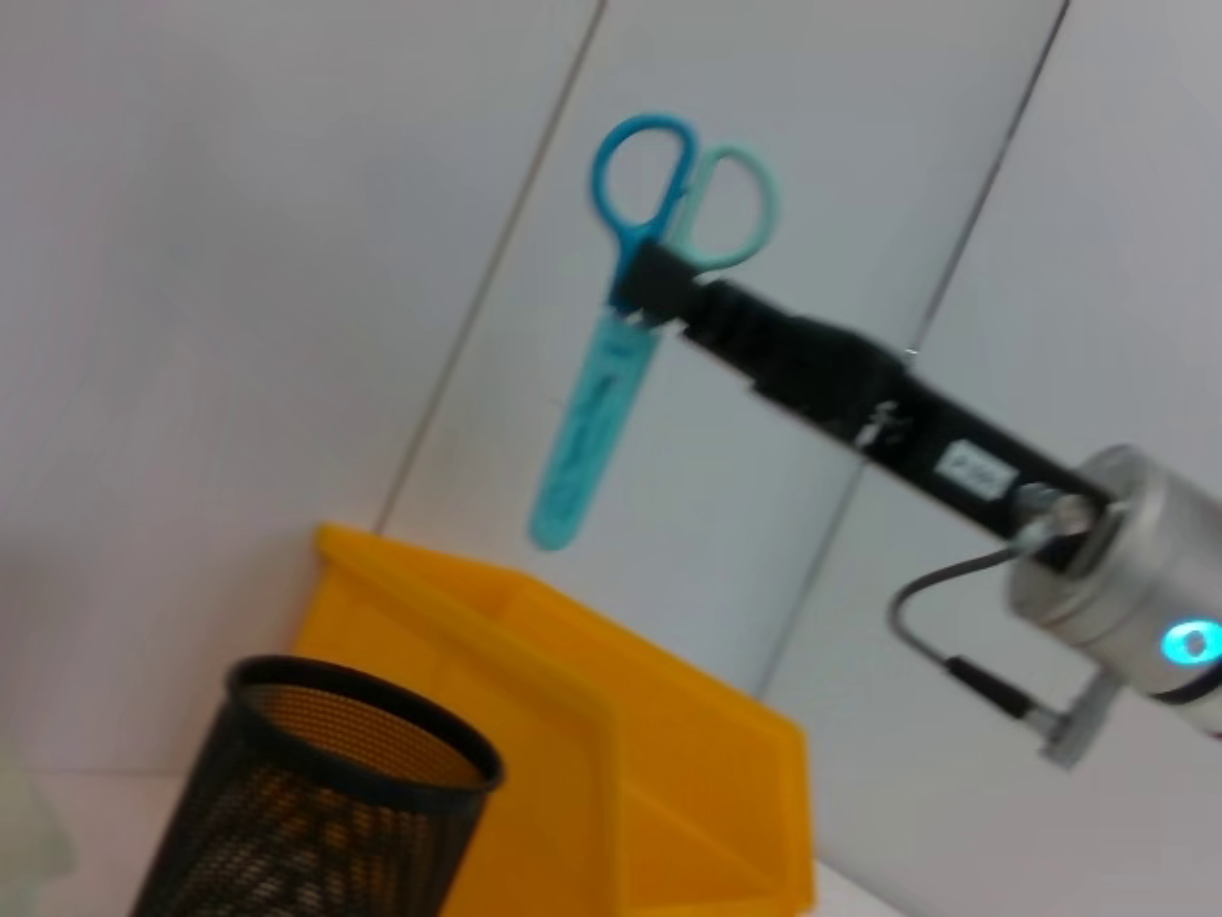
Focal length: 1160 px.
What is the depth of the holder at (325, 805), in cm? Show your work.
True span ≈ 7.6 cm
Edge pixels: (191, 770), (452, 877)
Span in pixels = √((452 - 191)² + (877 - 770)²) = 282 px
Depth = focal length · true span / span in pixels = 1160 · 7.6 / 282 = 31.3 cm
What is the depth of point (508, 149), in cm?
51.5
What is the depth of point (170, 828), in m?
0.318
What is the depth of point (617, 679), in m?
0.551
